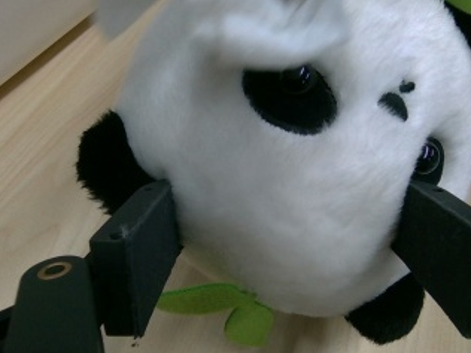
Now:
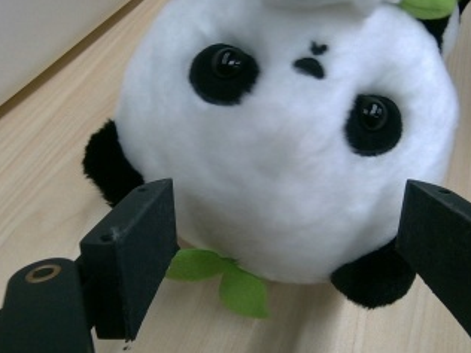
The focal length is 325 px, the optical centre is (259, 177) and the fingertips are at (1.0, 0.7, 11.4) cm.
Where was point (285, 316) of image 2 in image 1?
[280, 339]
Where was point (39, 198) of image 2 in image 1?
[7, 213]
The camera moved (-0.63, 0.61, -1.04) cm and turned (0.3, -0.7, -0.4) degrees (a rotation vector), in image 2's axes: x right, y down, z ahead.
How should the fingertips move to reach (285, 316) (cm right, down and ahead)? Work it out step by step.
Same point in image 1: (280, 339)
Lens distortion: small
Without the rotation = (280, 339) rotated by (-0.3, 0.7, 0.4) degrees = (283, 341)
Parallax in y = 341 - 316 = 25 px
Pixels from centre = 341 - 177 = 164 px
Depth = (focal length · move down - pixels from centre · move ahead) / parallax = (325 · 0.61 - 164 · (-1.04)) / 25 = (198.25 - (-170.56)) / 25 = 368.81 / 25 = 14.8 cm
Right of the camera = (x - centre x) · depth / focal length = (285 - 259) · 14.8 / 325 = 1.2 cm
Down from the camera = (y - centre y) · depth / focal length = (316 - 177) · 14.8 / 325 = 6.3 cm
From the fingertips = (right, down, depth) - fingertips = (1.2, 6.3, 14.8) - (1.0, 0.7, 11.4) = (0.2, 5.6, 3.4) cm
Is that point where the fingertips would close? no
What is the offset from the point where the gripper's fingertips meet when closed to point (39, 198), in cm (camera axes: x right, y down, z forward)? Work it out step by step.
Same point in image 1: (7, 213)
Lens distortion: small
Without the rotation = (7, 213) rotated by (-0.3, 0.7, 0.4) degrees = (13, 213)
Parallax in x = 13 - 39 = -26 px
Pixels from centre = 13 - 259 = -246 px
Depth = (focal length · move right - pixels from centre · move ahead) / parallax = (325 · (-0.63) - (-246) · (-1.04)) / (-26) = (-204.75 - 255.84) / (-26) = -460.59 / (-26) = 17.7 cm
Right of the camera = (x - centre x) · depth / focal length = (39 - 259) · 17.7 / 325 = -12.0 cm
Down from the camera = (y - centre y) · depth / focal length = (198 - 177) · 17.7 / 325 = 1.1 cm
From the fingertips = (right, down, depth) - fingertips = (-12.0, 1.1, 17.7) - (1.0, 0.7, 11.4) = (-13.0, 0.4, 6.3) cm
Is that point where the fingertips would close? no
